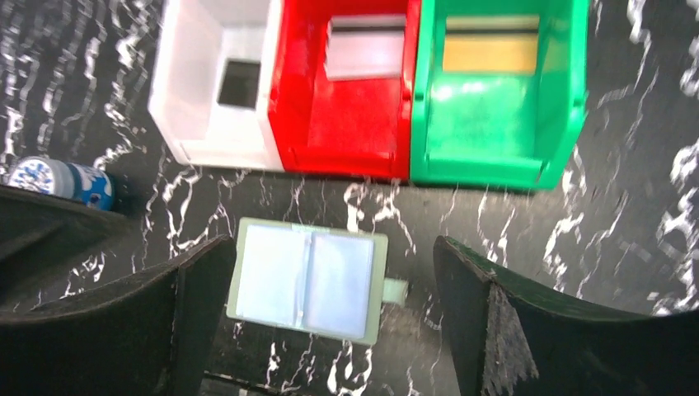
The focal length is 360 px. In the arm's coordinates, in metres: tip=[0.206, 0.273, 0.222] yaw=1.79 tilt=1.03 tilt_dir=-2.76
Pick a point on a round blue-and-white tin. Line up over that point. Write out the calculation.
Round blue-and-white tin: at (76, 181)
Spot straight below the gripper: (392, 248)
Error right in the picture ≈ -0.330 m
Error up in the picture ≈ 0.072 m
Picture right, in the arm's axes = (cos(yaw), sin(yaw)) = (cos(1.79), sin(1.79)) = (-0.217, 0.976)
Picture up, in the arm's axes = (-sin(yaw), cos(yaw)) = (-0.976, -0.217)
Move = error right * picture right + error up * picture up = -0.330 * (-0.217, 0.976) + 0.072 * (-0.976, -0.217) = (0.001, -0.338) m
Goal = tip + move = (0.206, 0.273) + (0.001, -0.338) = (0.207, -0.065) m
Length of the move = sqrt(0.001^2 + (-0.338)^2) = 0.338 m
Lined up before the move (within 0.02 m)? 0.338 >= 0.02, so no
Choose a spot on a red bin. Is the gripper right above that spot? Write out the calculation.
Red bin: at (340, 94)
Spot straight below the gripper: (392, 248)
Error right in the picture ≈ -0.050 m
Error up in the picture ≈ 0.158 m
Picture right, in the arm's axes = (cos(yaw), sin(yaw)) = (cos(1.79), sin(1.79)) = (-0.217, 0.976)
Picture up, in the arm's axes = (-sin(yaw), cos(yaw)) = (-0.976, -0.217)
Move = error right * picture right + error up * picture up = -0.050 * (-0.217, 0.976) + 0.158 * (-0.976, -0.217) = (-0.143, -0.083) m
Goal = tip + move = (0.206, 0.273) + (-0.143, -0.083) = (0.063, 0.190) m
Length of the move = sqrt((-0.143)^2 + (-0.083)^2) = 0.165 m
Lined up (within 0.02 m)? 0.165 >= 0.02, so no
